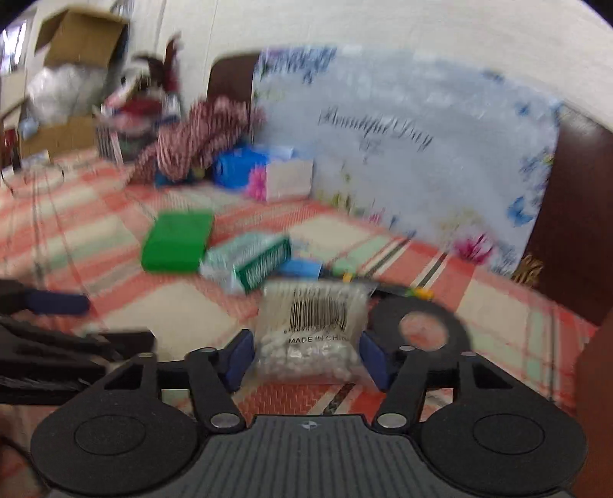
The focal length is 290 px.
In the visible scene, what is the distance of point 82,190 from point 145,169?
0.14m

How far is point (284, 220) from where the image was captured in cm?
33.3

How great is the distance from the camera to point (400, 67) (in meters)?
0.29

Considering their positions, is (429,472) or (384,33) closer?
(429,472)

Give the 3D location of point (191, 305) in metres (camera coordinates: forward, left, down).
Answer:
(0.194, 0.088, 0.027)

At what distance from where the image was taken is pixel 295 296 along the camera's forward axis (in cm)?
13.9

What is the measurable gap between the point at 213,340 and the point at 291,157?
0.30 metres

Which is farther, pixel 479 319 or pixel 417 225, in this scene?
pixel 417 225

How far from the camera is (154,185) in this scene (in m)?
0.40

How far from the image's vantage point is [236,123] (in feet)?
1.31

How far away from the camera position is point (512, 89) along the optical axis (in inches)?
8.57

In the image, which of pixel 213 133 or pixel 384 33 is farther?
pixel 213 133

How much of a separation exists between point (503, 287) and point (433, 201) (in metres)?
0.14

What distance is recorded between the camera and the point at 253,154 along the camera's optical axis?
1.268 ft

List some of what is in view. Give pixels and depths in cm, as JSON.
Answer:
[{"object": "black tape roll", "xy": [419, 326], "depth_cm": 18.6}, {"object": "green box", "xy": [176, 242], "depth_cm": 22.6}]

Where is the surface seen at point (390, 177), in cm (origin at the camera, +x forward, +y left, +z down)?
(35.5, -10.5, -12.1)

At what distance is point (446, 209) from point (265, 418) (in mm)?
342

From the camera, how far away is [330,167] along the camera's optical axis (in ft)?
1.32
